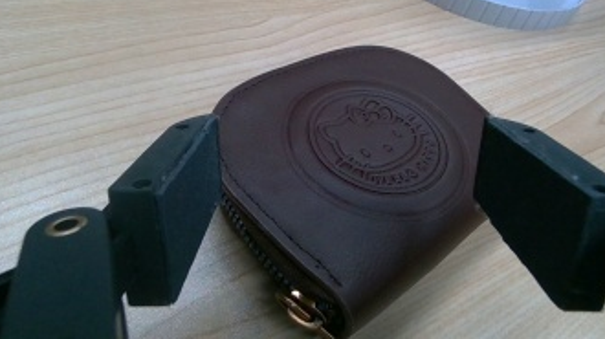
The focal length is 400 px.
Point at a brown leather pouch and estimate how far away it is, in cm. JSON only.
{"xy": [351, 129], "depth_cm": 13.9}
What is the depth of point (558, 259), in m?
0.07
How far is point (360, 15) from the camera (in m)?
0.24
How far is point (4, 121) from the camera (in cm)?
14.7
